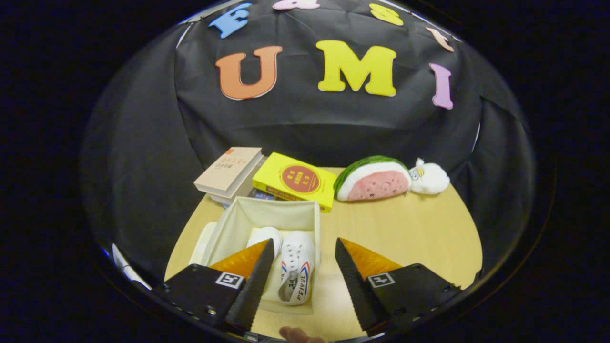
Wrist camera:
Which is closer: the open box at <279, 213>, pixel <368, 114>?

the open box at <279, 213>

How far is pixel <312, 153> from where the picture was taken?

66 cm

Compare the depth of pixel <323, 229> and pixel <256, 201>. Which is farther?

pixel <323, 229>

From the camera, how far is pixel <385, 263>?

9 cm

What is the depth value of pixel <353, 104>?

52 cm

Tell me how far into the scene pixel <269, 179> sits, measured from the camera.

37 cm

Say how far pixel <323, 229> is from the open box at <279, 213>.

13 cm

